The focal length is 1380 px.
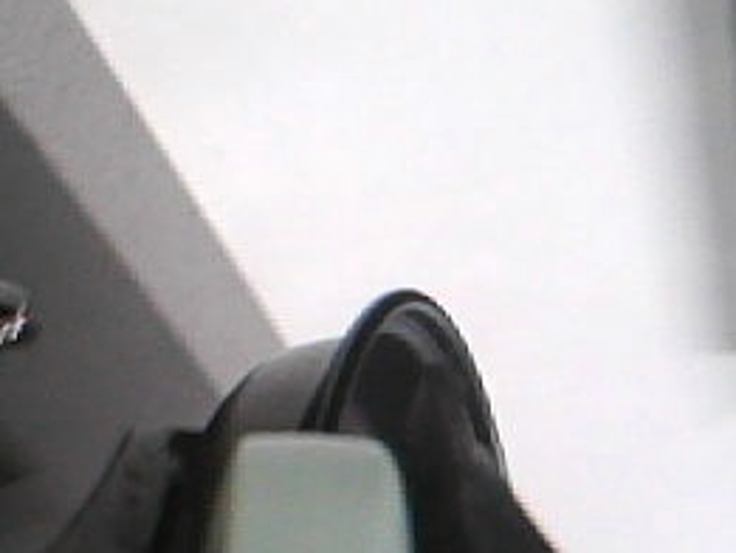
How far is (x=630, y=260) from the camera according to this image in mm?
794

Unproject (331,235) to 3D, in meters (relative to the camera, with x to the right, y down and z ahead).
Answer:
(-0.020, -0.023, 0.762)

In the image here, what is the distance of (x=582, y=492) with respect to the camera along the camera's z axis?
1.03 meters

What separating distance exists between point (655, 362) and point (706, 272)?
0.10 meters

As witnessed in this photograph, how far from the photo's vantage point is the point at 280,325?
2.737 ft

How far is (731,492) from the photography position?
3.428ft

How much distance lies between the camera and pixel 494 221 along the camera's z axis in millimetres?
755

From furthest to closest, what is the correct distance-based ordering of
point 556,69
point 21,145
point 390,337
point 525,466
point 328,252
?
point 525,466 > point 328,252 > point 556,69 > point 21,145 > point 390,337

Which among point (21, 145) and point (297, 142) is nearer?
point (21, 145)

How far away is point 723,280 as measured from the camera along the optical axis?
32.06 inches

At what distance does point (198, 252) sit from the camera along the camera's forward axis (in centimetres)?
71.9

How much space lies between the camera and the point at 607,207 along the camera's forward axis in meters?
0.75

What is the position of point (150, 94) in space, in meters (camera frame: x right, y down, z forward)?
(-0.105, -0.088, 0.661)

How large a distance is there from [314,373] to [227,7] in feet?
1.55

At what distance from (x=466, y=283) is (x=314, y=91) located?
0.19 m

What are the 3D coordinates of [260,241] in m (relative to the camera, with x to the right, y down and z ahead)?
(-0.059, -0.020, 0.763)

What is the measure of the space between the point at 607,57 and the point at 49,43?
10.15 inches

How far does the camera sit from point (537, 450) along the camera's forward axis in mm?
979

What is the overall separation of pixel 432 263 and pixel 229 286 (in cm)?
11.6

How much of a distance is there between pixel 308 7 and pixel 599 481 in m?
0.52

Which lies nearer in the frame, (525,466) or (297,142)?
(297,142)

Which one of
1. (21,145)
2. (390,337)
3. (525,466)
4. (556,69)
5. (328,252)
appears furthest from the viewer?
(525,466)

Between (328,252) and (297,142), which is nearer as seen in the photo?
(297,142)
